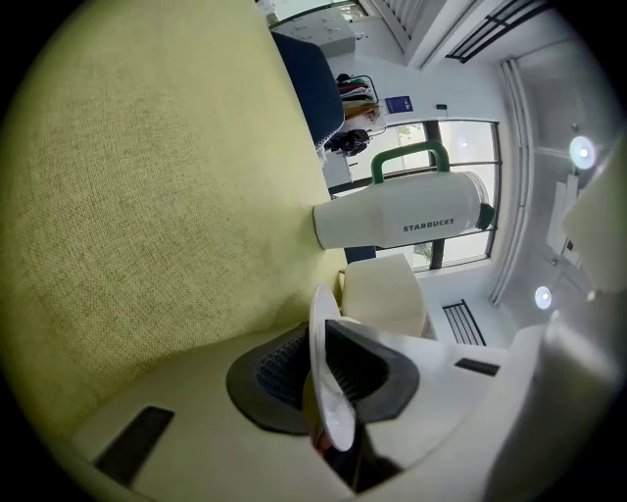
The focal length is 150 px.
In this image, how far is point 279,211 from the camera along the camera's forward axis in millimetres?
123

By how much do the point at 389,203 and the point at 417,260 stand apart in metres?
4.200

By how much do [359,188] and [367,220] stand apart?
311.7 cm

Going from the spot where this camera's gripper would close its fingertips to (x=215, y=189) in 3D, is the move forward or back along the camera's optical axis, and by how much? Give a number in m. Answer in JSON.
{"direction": "back", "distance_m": 0.044}

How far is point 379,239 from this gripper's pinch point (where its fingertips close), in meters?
0.125

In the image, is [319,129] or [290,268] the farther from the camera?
[319,129]

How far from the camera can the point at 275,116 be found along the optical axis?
13.8 cm

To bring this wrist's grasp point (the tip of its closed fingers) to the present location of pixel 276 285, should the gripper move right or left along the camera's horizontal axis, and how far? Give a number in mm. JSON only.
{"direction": "left", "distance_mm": 36}

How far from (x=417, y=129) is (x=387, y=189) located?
11.557 ft

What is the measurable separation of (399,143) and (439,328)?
4596mm

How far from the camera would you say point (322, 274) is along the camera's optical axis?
7.94 inches

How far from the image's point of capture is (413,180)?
0.156 meters

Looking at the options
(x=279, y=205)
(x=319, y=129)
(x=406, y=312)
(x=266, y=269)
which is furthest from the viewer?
(x=319, y=129)

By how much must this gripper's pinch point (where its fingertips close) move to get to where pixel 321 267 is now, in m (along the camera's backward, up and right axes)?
(-0.094, 0.029, 0.000)

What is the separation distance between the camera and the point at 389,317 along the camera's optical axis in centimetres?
18.0

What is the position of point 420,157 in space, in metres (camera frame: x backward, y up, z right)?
(-2.350, 1.858, 2.115)

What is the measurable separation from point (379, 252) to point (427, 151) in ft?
8.281

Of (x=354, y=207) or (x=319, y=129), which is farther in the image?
(x=319, y=129)

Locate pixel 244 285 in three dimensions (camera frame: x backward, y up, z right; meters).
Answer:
(-0.076, -0.020, -0.040)

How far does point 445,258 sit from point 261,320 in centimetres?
473.5

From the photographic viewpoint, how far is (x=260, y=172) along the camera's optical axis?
10.4 centimetres

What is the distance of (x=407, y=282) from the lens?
0.636 feet

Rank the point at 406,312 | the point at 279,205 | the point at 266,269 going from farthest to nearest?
the point at 406,312 > the point at 279,205 > the point at 266,269

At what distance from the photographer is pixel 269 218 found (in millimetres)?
109

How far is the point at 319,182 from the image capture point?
27.6 cm

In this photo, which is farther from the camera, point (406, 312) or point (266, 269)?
point (406, 312)

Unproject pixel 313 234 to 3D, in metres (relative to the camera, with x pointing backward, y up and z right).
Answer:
(-0.193, 0.019, -0.004)
